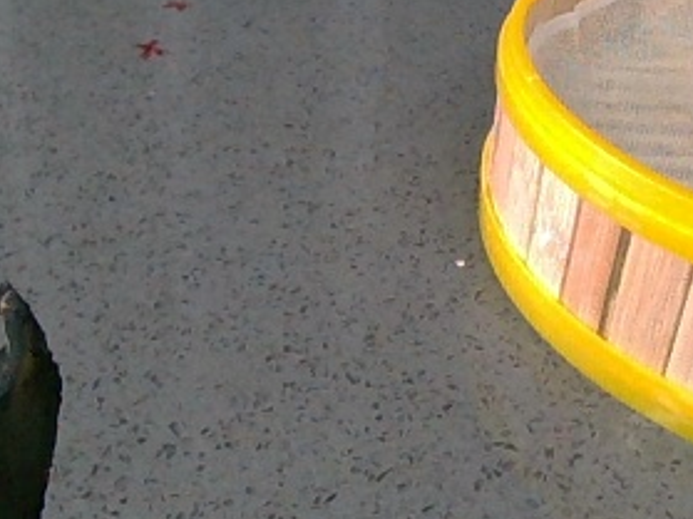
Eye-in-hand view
- The spot at pixel (594, 331) — depth (inches)? Tell me briefly.
- Maybe 10.6 inches.
- Guess how far the spot at pixel (416, 78) is from the lens. [inches] Tell me briefly.
- It's 16.1 inches away.
- Which is nearest the camera out of the spot at pixel (18, 152) and the spot at pixel (478, 274)? Tell me briefly.
- That would be the spot at pixel (478, 274).
- Give the depth of the spot at pixel (557, 36) relative to the camera. [inches] Tell me briefly.
- Estimated at 13.7 inches.
- quick q: the spot at pixel (192, 147) under 30 inches from the cam?
- Yep
- Report the depth value at the spot at pixel (676, 112). [inches] Tell me briefly.
- I'd estimate 13.4 inches.
